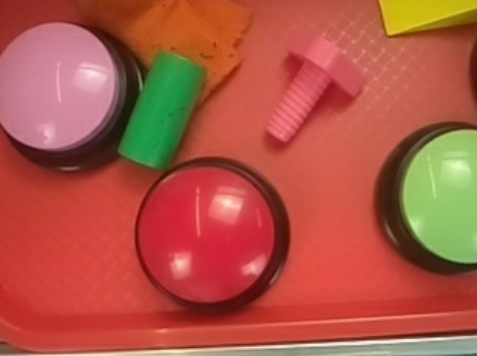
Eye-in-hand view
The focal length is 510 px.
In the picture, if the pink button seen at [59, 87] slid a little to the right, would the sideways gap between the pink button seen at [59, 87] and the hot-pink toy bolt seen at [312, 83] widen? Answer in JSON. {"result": "no"}
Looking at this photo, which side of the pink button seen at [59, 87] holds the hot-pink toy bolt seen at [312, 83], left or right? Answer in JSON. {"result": "right"}
